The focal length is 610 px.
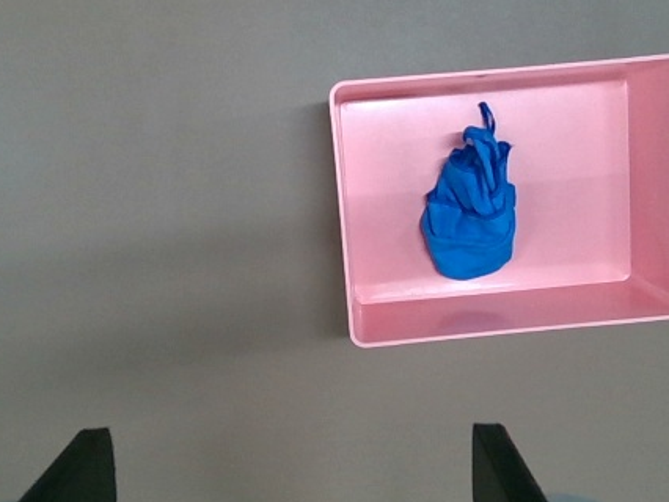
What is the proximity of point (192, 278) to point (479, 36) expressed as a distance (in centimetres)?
38.8

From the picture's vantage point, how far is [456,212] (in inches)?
24.12

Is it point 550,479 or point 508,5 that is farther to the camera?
point 550,479

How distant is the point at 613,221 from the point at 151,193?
486mm

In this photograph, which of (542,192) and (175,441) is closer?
(542,192)

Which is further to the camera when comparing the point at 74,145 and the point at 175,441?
the point at 175,441

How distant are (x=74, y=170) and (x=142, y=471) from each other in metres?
0.34

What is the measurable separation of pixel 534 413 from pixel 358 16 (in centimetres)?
46.9

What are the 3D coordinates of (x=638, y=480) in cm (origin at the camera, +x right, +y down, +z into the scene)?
(34.7, 26.2, 70.5)

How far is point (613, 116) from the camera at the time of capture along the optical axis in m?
0.62

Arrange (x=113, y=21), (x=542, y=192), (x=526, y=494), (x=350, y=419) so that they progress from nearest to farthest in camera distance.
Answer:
(x=526, y=494), (x=113, y=21), (x=542, y=192), (x=350, y=419)

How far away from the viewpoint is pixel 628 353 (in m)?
0.67

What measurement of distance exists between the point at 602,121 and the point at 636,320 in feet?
0.67

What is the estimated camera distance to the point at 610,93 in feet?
2.01

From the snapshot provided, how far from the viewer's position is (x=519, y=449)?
2.277 ft

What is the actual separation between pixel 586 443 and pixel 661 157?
1.078ft

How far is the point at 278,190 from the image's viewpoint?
0.63 meters

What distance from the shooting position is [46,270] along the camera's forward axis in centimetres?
64.2

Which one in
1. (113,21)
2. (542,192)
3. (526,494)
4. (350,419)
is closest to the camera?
(526,494)

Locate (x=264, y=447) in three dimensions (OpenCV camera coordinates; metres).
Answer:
(-0.078, 0.218, 0.688)

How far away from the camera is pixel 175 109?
0.61 metres

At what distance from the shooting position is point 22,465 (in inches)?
27.07

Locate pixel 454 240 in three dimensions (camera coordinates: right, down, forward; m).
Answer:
(0.122, -0.011, 0.621)
